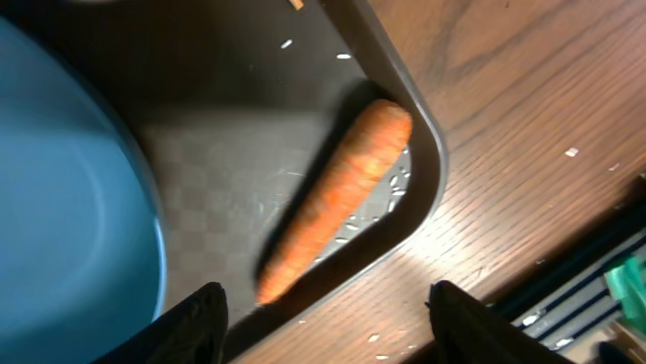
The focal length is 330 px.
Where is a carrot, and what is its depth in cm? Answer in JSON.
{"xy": [375, 140], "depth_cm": 15.7}
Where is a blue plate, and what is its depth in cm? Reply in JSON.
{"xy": [84, 263], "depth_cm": 16.7}
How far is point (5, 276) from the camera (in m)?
0.16
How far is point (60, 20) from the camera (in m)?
0.14
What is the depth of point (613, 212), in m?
0.22
